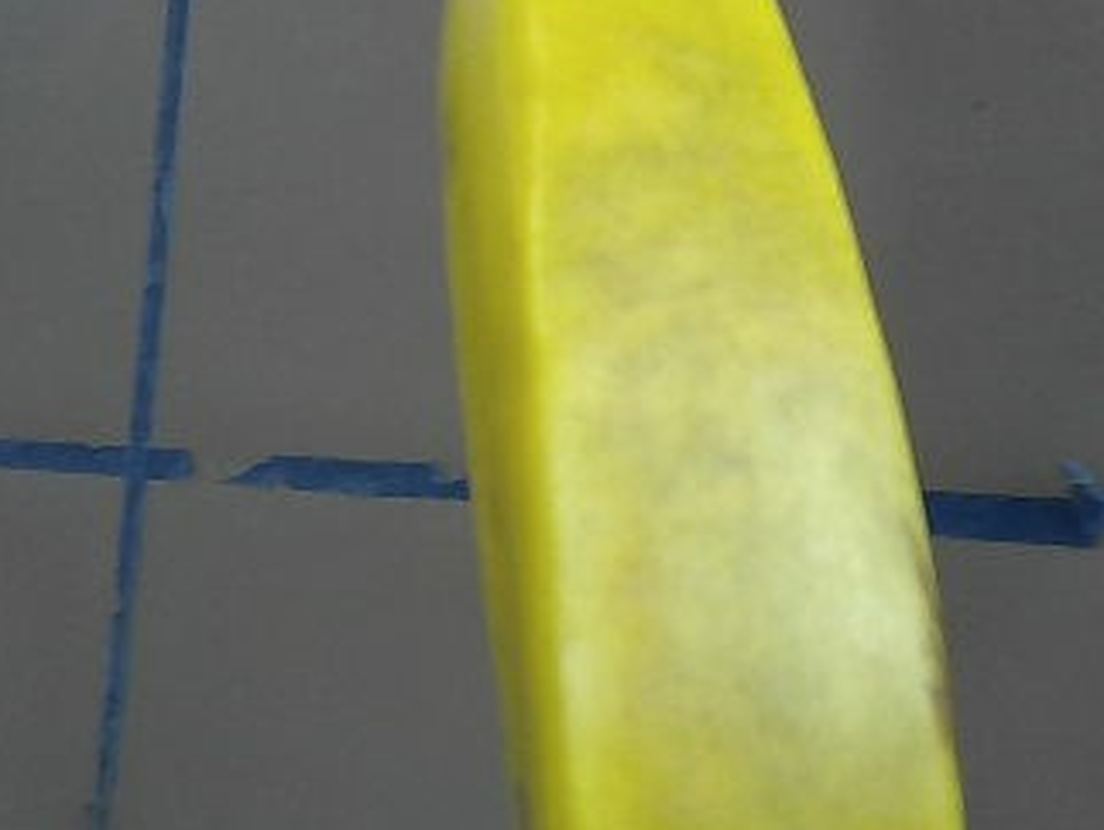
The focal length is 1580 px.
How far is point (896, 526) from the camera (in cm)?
11.6
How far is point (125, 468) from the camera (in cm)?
50.9
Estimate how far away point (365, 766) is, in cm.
43.5
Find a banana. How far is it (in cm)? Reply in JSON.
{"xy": [697, 499], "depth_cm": 11.3}
